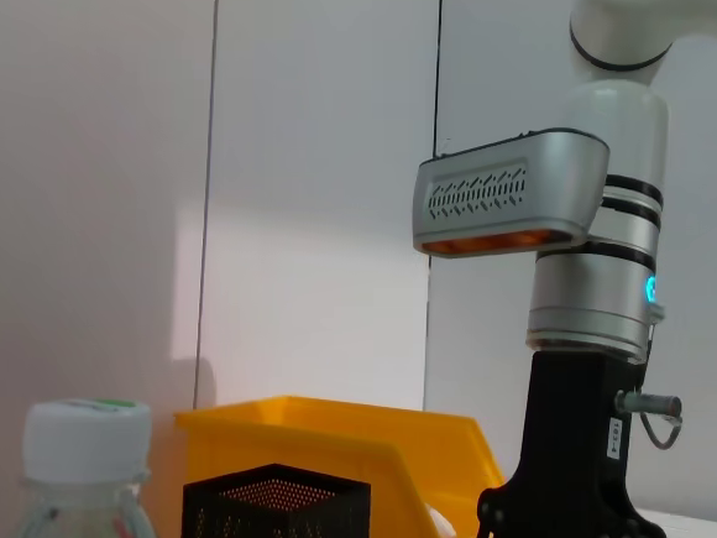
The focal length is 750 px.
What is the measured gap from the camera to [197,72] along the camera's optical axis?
633 mm

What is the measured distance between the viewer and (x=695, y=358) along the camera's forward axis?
82.7 centimetres

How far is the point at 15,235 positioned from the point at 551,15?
2.257ft

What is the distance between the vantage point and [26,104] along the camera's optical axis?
19.89 inches

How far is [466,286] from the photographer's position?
3.155 feet

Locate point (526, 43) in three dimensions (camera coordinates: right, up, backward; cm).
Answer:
(20.8, 28.0, -93.6)

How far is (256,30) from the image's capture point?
0.69 metres

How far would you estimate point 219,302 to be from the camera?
65.9 cm

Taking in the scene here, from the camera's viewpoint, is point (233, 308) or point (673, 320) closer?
point (233, 308)

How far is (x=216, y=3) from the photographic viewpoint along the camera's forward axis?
65.2 centimetres

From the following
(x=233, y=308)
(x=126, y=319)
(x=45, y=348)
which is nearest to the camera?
(x=45, y=348)

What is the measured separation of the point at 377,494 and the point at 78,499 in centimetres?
30.9

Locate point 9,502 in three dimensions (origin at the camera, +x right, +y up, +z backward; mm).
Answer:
(-227, -152, -498)

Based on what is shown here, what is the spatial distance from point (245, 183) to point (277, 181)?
0.148 ft

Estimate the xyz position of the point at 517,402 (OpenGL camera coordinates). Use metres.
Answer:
(0.193, -0.163, -0.919)

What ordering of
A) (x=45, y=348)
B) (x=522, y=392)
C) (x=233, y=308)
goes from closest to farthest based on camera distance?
1. (x=45, y=348)
2. (x=233, y=308)
3. (x=522, y=392)

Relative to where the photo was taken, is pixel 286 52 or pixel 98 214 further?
pixel 286 52

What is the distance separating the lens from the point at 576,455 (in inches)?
14.00

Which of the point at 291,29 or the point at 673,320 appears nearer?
the point at 291,29

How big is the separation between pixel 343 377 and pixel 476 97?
0.41m

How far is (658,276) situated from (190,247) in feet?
1.73

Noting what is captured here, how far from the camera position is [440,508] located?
59.0cm

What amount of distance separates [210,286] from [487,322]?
16.42 inches
